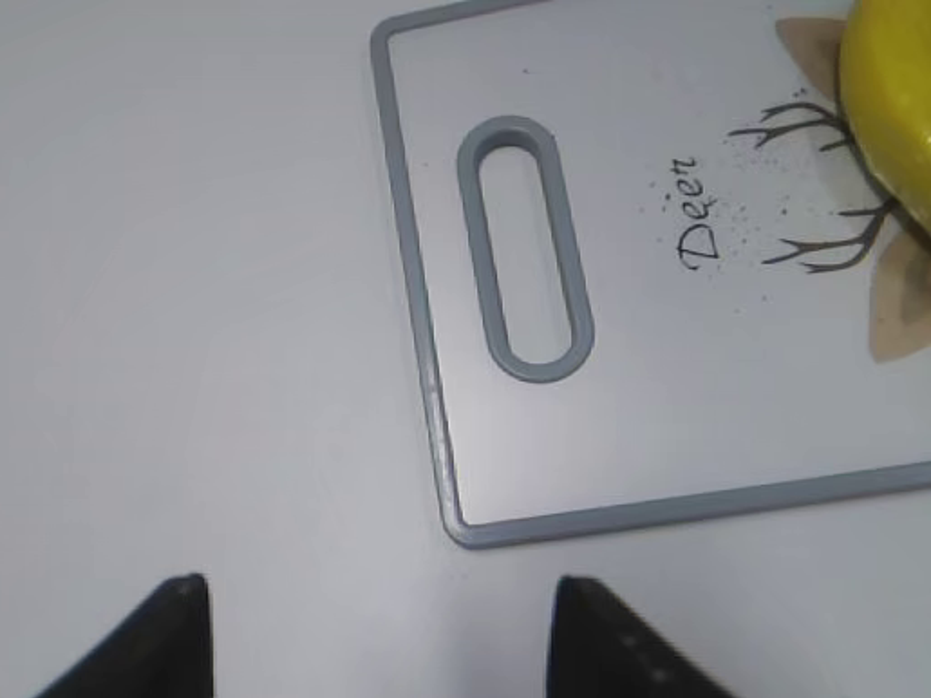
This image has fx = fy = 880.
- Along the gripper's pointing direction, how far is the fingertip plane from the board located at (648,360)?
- around 22.0 cm
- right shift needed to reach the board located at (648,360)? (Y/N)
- Y
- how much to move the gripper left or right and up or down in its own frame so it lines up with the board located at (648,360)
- 10.5 cm right / 2.9 cm down
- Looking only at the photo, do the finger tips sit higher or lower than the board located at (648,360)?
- lower
